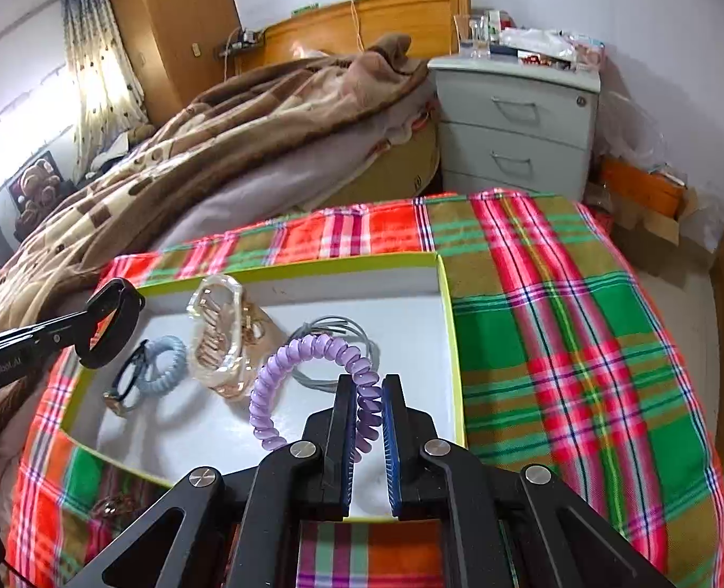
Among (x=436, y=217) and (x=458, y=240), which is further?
(x=436, y=217)

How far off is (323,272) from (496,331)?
11.8cm

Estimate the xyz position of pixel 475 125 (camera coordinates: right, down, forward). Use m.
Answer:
(0.268, -0.404, 0.668)

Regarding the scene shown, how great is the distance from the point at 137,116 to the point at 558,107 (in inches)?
100.94

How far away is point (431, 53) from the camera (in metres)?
0.89

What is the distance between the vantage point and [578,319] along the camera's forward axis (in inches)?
7.02

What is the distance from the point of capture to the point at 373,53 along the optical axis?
0.66m

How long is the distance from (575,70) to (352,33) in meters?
0.93

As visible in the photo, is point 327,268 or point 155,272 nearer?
point 327,268

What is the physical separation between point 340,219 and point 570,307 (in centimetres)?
20.5

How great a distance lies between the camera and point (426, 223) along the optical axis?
0.898 ft

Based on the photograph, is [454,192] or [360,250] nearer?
[360,250]

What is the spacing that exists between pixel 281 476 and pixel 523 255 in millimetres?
225

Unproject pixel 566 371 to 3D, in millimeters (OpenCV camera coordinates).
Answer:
(118, 44, 158)

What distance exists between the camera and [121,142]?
1624mm

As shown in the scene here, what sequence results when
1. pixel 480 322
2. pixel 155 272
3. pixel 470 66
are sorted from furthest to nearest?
pixel 470 66, pixel 155 272, pixel 480 322

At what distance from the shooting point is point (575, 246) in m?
0.22

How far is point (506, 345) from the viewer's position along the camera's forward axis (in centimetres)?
18.2

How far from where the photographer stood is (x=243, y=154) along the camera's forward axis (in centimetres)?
50.9

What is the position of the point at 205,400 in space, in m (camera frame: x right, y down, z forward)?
(-0.103, 0.069, 0.188)

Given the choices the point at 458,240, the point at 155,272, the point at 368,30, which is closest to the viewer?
the point at 458,240

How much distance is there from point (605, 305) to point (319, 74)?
1.00 m

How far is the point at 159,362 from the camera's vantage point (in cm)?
21.9
